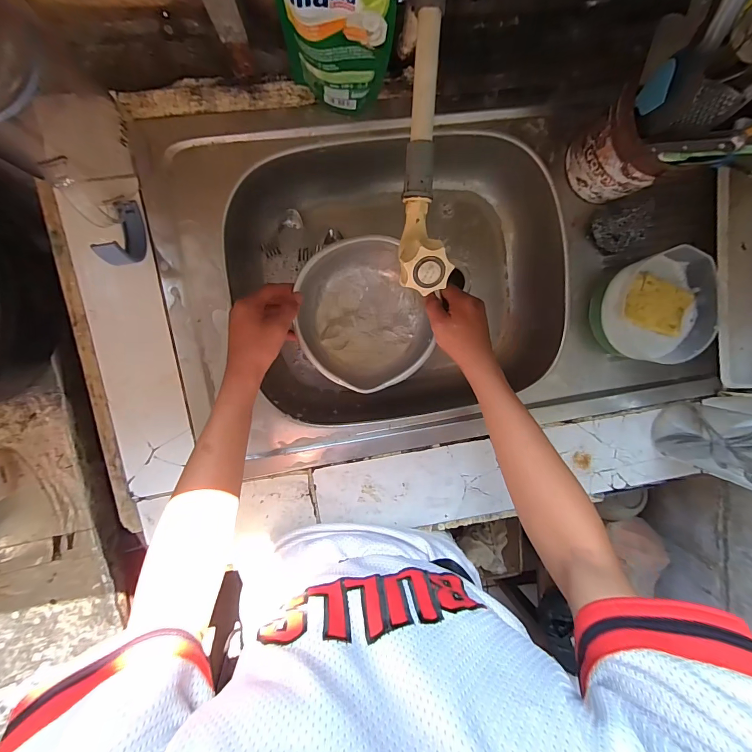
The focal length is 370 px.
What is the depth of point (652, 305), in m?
0.484
